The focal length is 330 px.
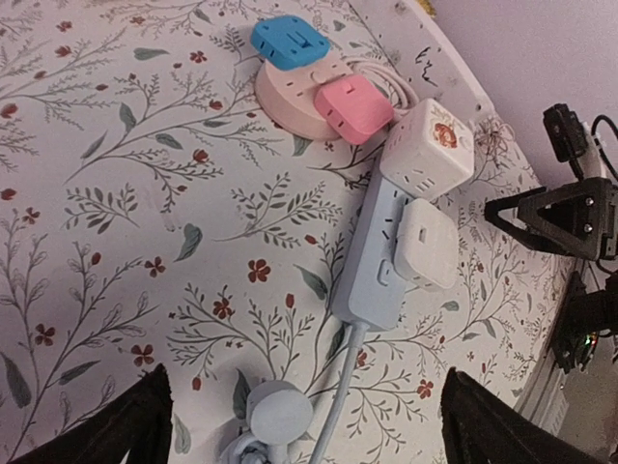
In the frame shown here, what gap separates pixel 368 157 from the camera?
0.997 ft

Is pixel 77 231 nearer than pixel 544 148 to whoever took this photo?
Yes

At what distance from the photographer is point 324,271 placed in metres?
0.239

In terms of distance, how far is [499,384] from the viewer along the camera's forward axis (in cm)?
27.9

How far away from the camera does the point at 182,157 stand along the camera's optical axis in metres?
0.223

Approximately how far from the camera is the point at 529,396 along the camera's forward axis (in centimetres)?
29.3

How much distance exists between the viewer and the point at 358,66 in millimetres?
340

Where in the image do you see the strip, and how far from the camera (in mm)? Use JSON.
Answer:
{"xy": [372, 280], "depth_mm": 221}

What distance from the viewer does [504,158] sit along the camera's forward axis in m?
0.453

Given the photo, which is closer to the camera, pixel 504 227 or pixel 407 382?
pixel 407 382

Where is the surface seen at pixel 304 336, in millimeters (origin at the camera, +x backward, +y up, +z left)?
(-215, -74, 1)

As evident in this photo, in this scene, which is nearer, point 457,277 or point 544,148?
point 457,277

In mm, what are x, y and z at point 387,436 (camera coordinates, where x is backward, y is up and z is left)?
(-210, -158, -62)

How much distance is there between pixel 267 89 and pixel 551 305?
18.32 inches

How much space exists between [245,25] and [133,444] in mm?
365

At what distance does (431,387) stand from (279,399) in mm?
153

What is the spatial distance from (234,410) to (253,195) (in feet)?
0.483

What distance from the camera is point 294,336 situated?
211 mm
